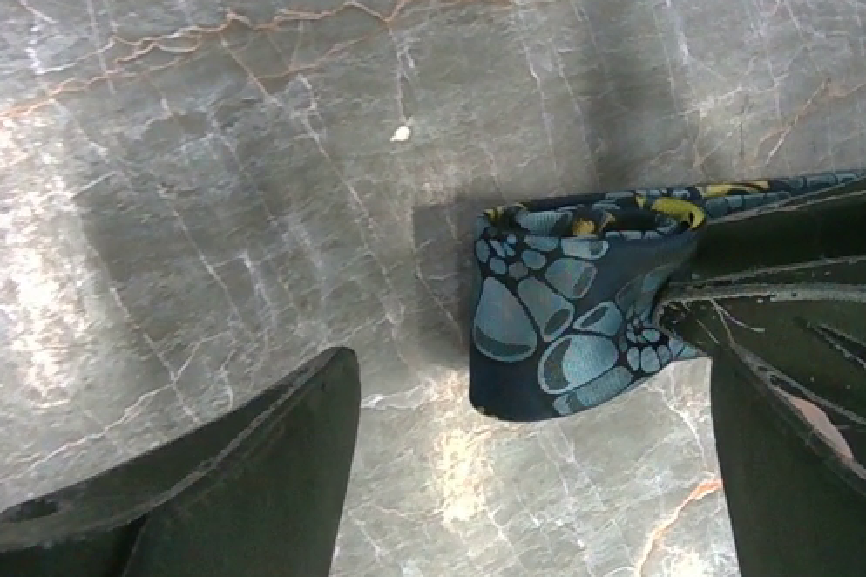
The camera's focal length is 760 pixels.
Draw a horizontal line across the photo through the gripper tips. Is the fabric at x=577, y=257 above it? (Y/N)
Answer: Y
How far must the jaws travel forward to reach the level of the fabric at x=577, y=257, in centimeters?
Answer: 2.3
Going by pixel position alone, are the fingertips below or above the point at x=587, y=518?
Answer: above
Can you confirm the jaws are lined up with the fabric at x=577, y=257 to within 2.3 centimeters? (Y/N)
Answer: Y
